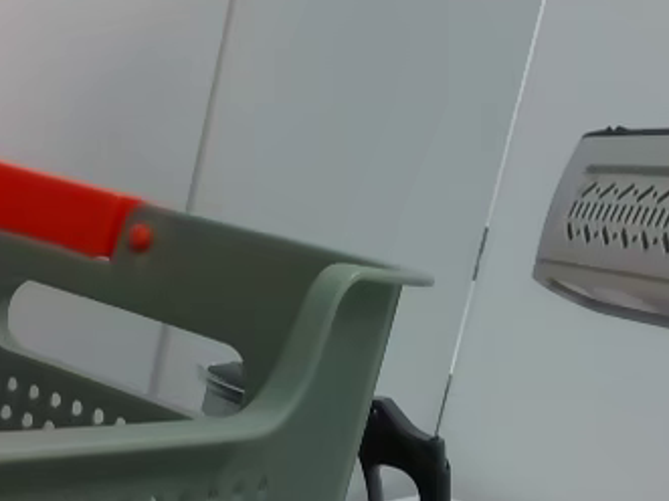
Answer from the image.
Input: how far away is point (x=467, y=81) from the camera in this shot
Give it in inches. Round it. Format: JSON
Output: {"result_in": 34}
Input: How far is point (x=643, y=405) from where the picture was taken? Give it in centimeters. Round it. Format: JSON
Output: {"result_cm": 89}
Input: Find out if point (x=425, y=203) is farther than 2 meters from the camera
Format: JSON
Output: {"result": false}
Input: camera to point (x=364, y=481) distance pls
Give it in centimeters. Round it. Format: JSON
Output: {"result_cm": 59}
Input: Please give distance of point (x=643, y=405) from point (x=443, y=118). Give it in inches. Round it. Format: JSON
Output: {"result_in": 10}
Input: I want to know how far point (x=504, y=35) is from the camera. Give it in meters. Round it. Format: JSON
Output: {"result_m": 0.90}
